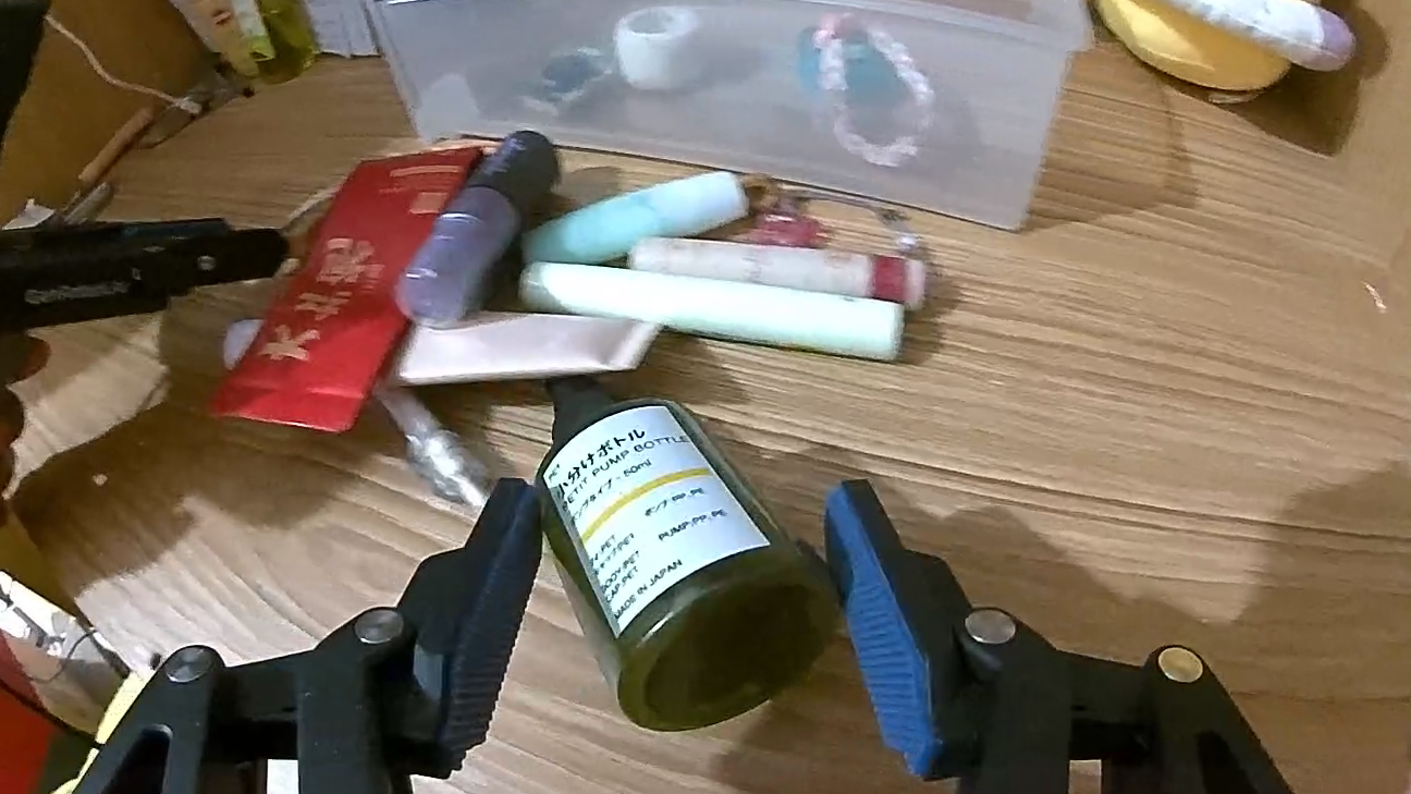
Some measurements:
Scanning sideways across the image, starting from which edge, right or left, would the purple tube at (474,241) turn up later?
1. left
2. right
2
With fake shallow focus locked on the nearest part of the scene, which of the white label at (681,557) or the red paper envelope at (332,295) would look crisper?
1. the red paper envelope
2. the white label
2
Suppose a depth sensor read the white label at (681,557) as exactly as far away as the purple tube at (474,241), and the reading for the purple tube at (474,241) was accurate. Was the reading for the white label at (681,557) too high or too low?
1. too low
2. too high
2
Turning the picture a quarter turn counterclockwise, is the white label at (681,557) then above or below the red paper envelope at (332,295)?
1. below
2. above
2
